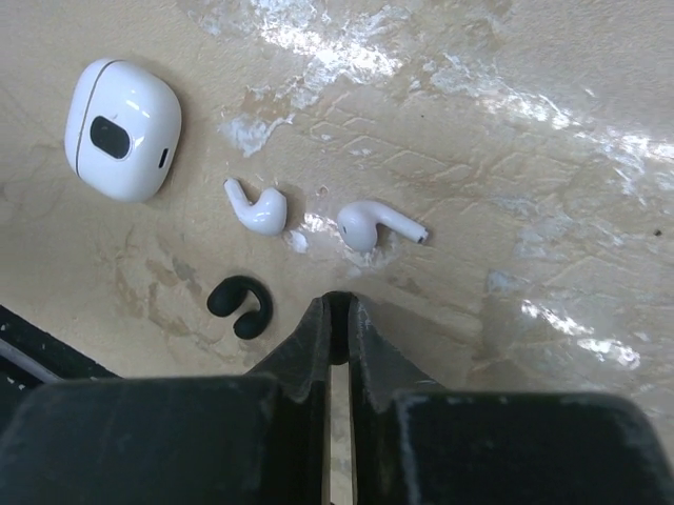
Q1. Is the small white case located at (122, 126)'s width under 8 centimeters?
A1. Yep

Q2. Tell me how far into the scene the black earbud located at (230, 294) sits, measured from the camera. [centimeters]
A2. 17.1

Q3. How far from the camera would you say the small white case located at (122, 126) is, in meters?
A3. 0.155

